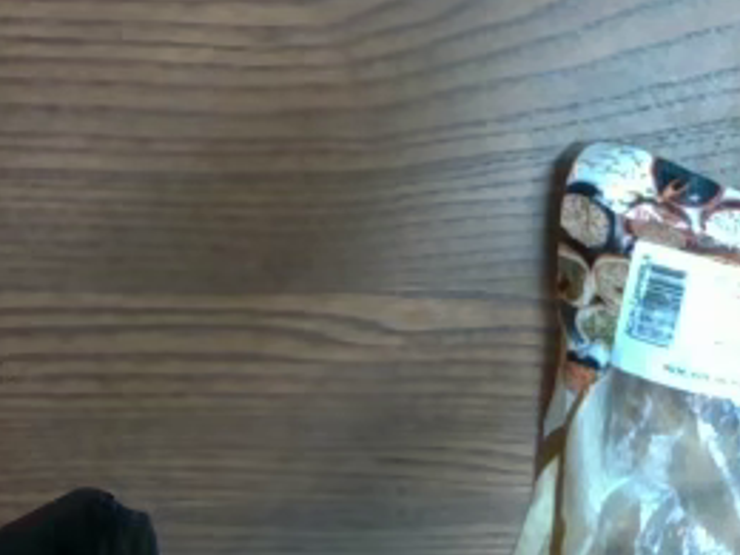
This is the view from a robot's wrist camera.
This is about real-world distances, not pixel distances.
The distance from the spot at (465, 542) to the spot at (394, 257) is 0.100 m.
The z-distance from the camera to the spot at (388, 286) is 0.315 m.
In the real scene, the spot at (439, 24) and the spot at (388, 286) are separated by 0.088 m, point to point.
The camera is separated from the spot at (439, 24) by 0.304 m.
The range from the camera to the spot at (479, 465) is 0.317 m.
